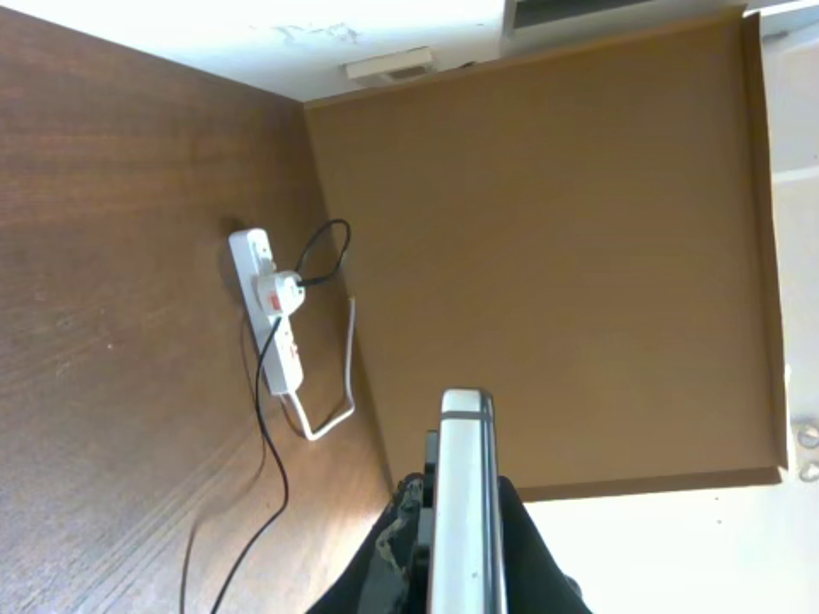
1. How wide is the brown board near (546, 179) from the gripper's point of view?
76.8 centimetres
2. How far does the camera sit from the brown board near (546, 179)?
97.8 centimetres
